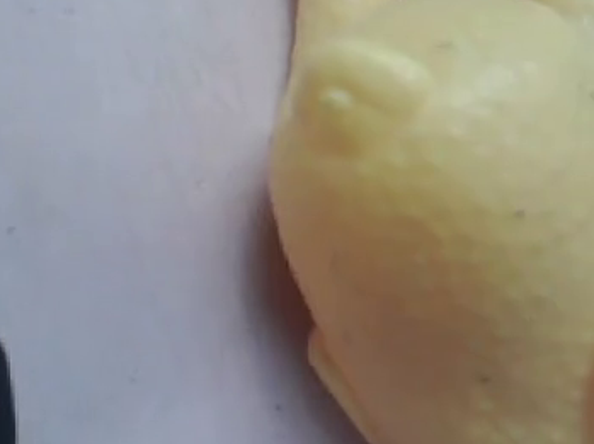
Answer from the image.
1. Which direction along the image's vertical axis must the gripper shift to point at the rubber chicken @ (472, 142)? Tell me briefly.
Up, toward the rubber chicken @ (472, 142).
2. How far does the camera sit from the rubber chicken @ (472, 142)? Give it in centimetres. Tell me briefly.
14.4 cm, roughly.
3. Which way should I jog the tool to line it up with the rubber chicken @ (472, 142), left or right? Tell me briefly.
I'd say right.
